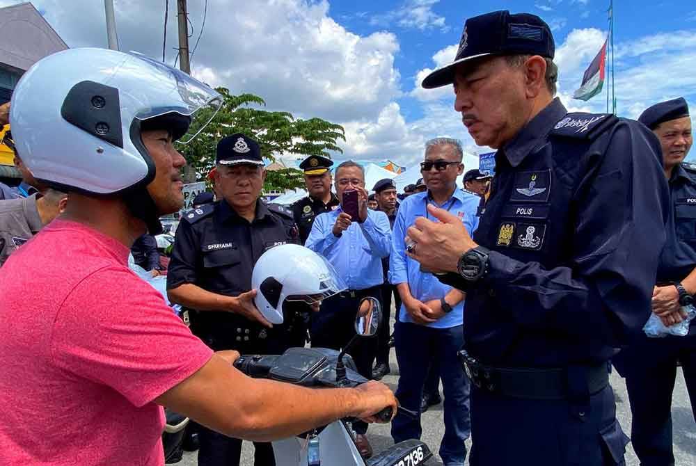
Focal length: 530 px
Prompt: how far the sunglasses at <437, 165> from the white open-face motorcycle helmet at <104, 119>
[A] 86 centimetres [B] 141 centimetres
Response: [B]

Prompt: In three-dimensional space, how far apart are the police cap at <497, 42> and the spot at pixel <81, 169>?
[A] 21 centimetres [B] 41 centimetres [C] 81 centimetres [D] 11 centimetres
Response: [C]

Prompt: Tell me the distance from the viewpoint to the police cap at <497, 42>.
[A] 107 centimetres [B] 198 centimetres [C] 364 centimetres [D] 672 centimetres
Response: [A]

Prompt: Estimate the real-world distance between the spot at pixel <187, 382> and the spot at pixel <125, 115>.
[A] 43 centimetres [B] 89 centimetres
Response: [A]

